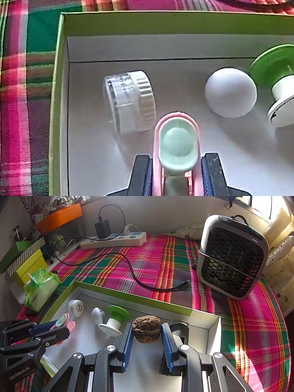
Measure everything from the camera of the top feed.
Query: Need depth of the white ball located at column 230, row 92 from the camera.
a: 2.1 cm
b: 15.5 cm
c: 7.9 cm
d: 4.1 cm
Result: b
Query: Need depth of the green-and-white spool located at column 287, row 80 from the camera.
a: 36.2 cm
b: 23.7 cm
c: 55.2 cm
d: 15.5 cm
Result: d
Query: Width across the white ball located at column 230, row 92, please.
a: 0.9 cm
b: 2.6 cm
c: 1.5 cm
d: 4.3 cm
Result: b
